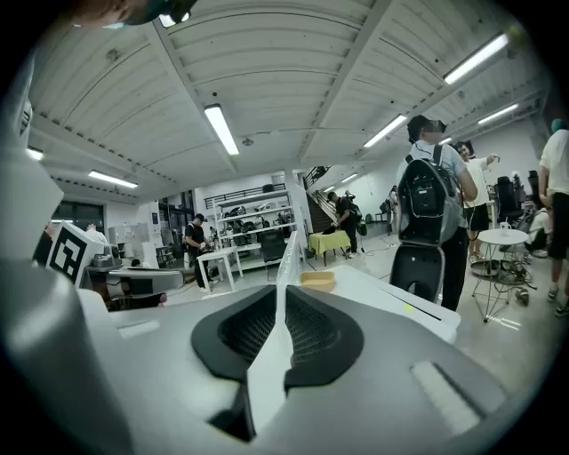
The depth of the yellow block seen at 318,279 is 0.60 meters.
The straight-line distance between the spot at 259,148 and the yellow block seen at 318,279 is 3.25 meters.
In terms of distance to the camera, between the spot at 324,115 and the spot at 259,148 the larger belongs to the spot at 259,148.
